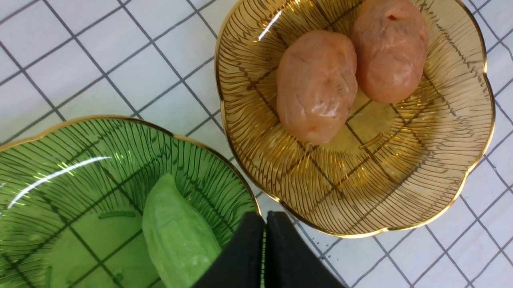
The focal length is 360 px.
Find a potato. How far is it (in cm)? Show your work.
Pixel: (316, 78)
Edge pixels: (317, 30), (317, 144)
Size in pixels = 144 − 30 = 114 px
Actual size ≈ 9.1 cm
Depth = focal length × actual size / size in pixels = 360 × 9.1 / 114 = 28.7 cm
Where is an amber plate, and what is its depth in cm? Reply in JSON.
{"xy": [373, 183], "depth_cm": 33.9}
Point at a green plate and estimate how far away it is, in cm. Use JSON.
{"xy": [81, 172], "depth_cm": 28.7}
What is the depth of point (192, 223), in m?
0.265
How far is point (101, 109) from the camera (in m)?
0.300
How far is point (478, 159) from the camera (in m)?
0.321
